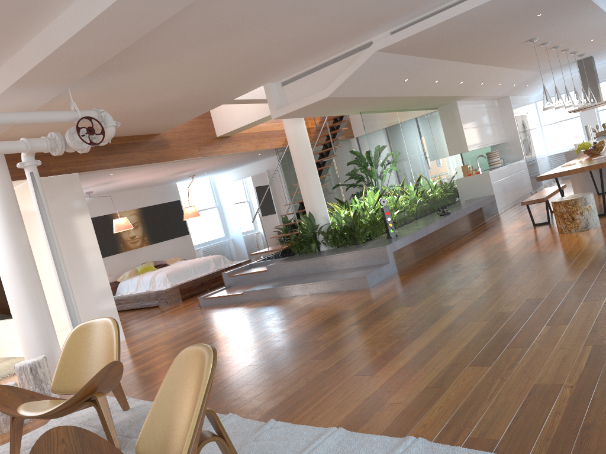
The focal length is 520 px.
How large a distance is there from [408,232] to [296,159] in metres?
2.01

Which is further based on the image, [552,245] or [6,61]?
[552,245]

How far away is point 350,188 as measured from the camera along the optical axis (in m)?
11.9

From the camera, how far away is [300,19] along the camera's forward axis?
452cm

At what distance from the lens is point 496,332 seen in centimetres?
354

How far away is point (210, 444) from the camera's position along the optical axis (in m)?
2.94

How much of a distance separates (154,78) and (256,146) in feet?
14.5

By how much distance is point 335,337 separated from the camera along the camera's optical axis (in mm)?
4425

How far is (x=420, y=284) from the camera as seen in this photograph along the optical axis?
5601 millimetres

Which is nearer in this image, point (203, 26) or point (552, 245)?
point (203, 26)

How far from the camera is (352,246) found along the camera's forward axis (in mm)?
7509

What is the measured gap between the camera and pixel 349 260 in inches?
273

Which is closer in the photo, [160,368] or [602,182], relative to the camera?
[160,368]

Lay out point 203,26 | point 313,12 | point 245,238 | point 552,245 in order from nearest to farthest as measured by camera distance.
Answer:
point 203,26
point 313,12
point 552,245
point 245,238

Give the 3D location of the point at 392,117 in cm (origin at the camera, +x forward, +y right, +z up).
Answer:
(877, 150, 183)

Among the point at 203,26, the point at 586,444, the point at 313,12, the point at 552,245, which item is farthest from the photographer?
the point at 552,245

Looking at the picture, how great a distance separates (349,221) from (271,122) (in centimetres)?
313

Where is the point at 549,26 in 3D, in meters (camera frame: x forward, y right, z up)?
(6.68, 3.14, 2.55)

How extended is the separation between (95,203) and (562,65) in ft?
33.3

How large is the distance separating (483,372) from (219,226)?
1118cm

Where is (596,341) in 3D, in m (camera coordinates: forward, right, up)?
(2.97, 1.66, -0.65)

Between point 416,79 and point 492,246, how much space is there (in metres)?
2.48

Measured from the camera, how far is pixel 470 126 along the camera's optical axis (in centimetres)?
1037
